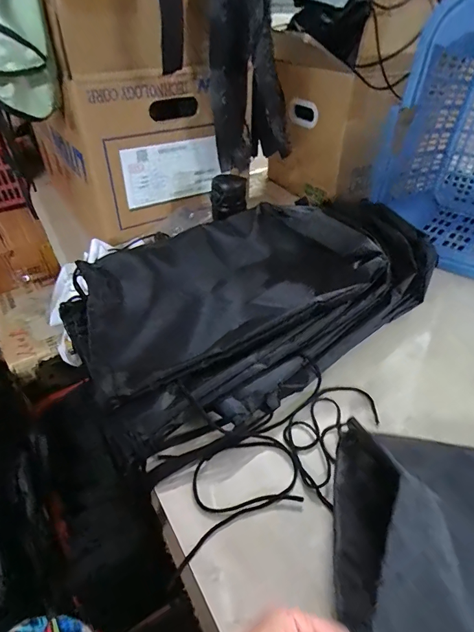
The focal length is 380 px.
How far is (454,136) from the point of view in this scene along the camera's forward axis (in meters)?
0.837

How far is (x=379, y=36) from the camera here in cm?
68.1

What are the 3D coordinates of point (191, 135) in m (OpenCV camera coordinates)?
(-0.078, -0.314, 0.669)

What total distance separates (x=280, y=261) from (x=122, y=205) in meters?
0.297

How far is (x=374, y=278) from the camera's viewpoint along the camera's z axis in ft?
1.656

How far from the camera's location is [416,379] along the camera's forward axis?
51.3 centimetres

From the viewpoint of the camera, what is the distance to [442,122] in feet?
2.625

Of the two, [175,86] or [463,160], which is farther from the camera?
[463,160]

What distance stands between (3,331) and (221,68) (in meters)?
0.818

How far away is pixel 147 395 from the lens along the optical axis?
439 millimetres

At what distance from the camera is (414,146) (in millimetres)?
760

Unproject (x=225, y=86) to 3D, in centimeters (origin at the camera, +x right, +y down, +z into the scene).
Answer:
(-1.9, -36.6, 61.2)

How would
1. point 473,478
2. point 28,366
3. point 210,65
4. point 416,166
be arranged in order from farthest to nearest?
point 28,366
point 416,166
point 210,65
point 473,478

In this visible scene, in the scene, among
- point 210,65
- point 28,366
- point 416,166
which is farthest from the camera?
point 28,366

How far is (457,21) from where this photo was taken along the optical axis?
0.618m

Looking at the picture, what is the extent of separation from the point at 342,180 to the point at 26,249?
0.909 m

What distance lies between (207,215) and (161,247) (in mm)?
175

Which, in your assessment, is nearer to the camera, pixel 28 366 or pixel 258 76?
pixel 258 76

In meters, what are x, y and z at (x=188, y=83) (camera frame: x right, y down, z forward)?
(-0.077, -0.369, 0.611)

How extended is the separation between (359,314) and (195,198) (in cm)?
38.4

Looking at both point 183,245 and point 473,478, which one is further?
point 183,245

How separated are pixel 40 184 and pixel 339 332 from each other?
0.957 meters

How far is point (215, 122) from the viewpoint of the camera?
62.6 cm
